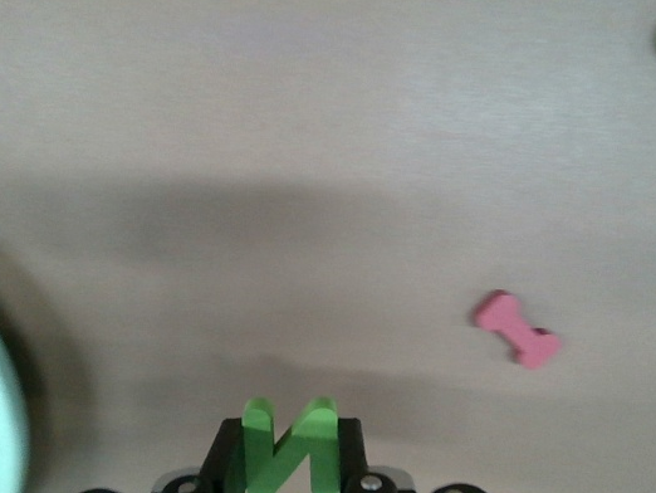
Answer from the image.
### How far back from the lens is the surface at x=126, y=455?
21.6cm

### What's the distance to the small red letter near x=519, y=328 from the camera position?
18.8cm

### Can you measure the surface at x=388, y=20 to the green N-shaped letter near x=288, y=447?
15.2cm

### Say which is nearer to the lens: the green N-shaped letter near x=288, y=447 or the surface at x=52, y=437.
The green N-shaped letter near x=288, y=447

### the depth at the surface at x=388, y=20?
18.1cm

